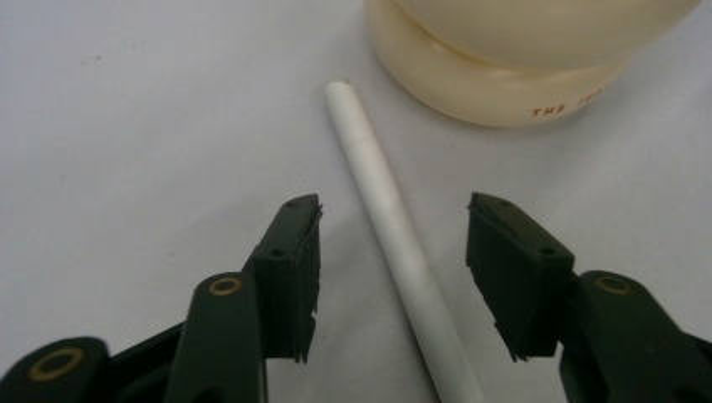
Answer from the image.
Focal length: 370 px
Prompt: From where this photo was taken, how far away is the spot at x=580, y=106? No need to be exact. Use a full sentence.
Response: The z-distance from the camera to the spot at x=580, y=106 is 127 millimetres.

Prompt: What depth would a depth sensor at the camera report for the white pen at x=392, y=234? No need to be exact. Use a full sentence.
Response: The estimated depth of the white pen at x=392, y=234 from the camera is 124 millimetres.

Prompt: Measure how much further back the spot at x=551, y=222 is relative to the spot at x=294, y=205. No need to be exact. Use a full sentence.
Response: Relative to the spot at x=294, y=205, the spot at x=551, y=222 is further back by 40 millimetres.

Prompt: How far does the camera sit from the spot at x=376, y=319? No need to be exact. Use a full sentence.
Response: The range from the camera to the spot at x=376, y=319 is 122 millimetres.

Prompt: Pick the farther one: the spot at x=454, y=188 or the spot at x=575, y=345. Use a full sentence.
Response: Of the spot at x=454, y=188 and the spot at x=575, y=345, the one with the larger depth is the spot at x=454, y=188.

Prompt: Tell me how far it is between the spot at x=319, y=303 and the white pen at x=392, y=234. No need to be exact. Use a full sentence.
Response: A straight line from the spot at x=319, y=303 to the white pen at x=392, y=234 would be 34 millimetres long.

